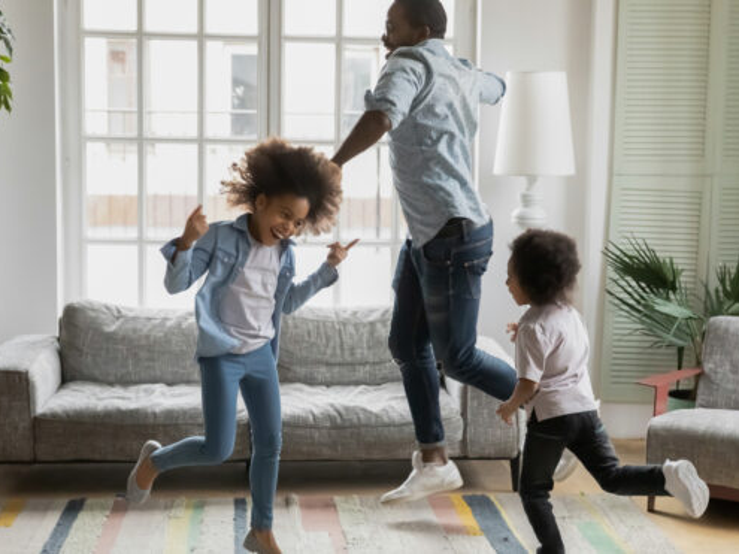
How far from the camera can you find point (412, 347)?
3.48m

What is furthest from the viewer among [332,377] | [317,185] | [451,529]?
[332,377]

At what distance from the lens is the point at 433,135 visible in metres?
3.23

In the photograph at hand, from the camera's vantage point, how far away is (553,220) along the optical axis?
561 cm

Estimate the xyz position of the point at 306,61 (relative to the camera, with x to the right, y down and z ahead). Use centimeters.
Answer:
(-27, -94, 549)

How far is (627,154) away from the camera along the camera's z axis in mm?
5507

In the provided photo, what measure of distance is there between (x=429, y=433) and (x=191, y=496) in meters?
1.40

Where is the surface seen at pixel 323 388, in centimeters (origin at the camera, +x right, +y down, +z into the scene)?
(-19, 45, 502)

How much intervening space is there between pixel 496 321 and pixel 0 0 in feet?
8.26

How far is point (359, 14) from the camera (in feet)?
18.1

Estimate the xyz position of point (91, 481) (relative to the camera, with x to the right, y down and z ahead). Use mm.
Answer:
(-1075, 792, 4860)

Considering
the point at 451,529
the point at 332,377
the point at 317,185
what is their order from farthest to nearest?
1. the point at 332,377
2. the point at 451,529
3. the point at 317,185

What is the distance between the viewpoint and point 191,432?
4599 millimetres

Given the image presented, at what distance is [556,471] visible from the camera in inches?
149

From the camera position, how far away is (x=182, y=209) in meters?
5.55

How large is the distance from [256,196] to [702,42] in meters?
2.90

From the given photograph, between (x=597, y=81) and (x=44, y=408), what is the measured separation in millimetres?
2707

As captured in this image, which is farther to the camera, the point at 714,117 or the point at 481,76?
the point at 714,117

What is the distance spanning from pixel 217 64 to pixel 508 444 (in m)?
2.09

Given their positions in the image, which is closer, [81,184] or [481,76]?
[481,76]

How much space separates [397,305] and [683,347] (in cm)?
217

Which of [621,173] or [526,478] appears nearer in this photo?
[526,478]

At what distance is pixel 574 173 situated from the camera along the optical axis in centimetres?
524
